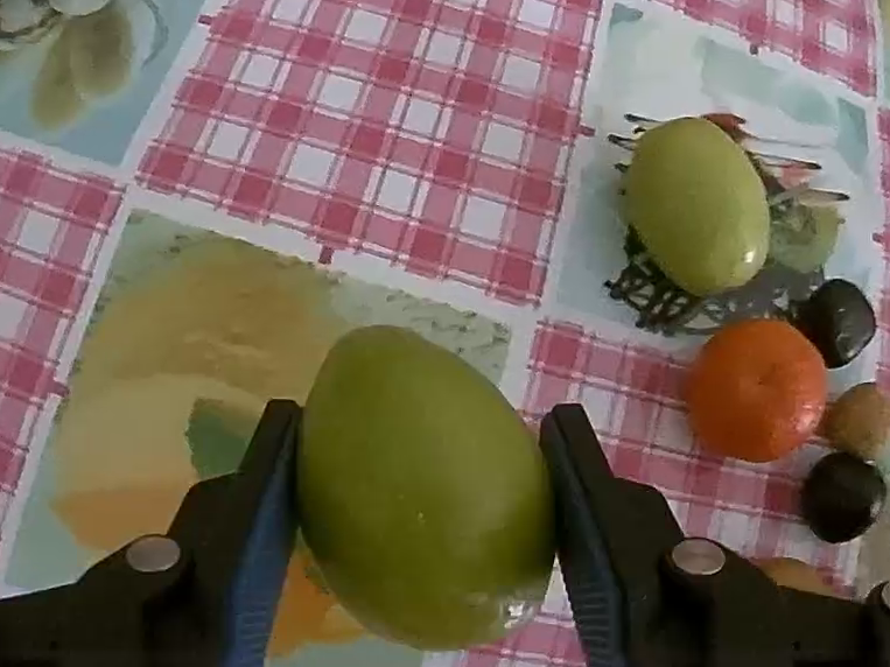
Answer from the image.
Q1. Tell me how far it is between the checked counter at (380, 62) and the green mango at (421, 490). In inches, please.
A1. 6.1 inches

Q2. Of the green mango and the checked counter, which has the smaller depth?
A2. the green mango

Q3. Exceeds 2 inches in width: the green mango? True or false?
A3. false

